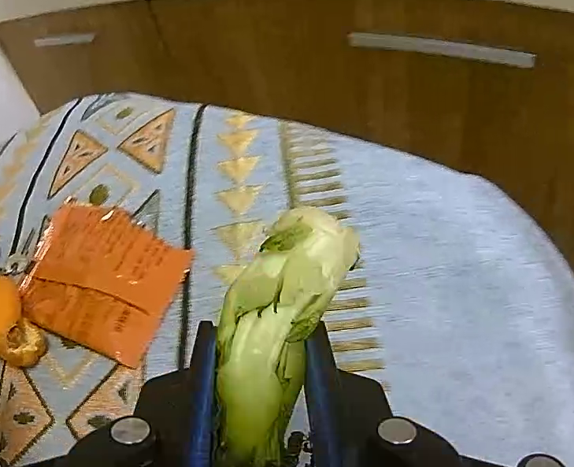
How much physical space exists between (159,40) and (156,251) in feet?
1.056

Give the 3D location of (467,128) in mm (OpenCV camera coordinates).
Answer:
(149, -85, 375)

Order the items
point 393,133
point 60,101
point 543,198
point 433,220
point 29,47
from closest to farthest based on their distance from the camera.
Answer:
point 433,220 < point 543,198 < point 393,133 < point 29,47 < point 60,101

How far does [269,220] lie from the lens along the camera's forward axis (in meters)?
0.260

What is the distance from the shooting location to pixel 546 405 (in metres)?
0.169

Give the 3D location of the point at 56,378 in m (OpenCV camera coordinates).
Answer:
(-0.117, 0.075, 0.221)

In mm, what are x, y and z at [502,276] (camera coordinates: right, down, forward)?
(102, 20, 213)

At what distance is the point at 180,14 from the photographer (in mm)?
436

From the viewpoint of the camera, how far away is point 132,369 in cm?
21.7

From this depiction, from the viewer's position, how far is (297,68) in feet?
1.383

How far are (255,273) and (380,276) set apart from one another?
0.120 metres

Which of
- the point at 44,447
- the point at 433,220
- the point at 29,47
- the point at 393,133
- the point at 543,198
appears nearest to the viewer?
the point at 44,447

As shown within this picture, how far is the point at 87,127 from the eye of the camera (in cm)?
37.1

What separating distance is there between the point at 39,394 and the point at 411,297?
7.49 inches

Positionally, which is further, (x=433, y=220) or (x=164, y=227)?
(x=164, y=227)

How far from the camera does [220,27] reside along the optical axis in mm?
425

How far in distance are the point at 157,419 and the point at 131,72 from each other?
1.787 ft

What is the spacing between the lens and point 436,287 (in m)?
0.218

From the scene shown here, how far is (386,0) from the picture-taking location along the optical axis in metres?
0.321

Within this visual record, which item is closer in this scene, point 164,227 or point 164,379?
point 164,379

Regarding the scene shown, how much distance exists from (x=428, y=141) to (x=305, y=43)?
0.136m

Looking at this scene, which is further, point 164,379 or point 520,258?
point 520,258

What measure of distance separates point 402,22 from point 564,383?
0.892ft
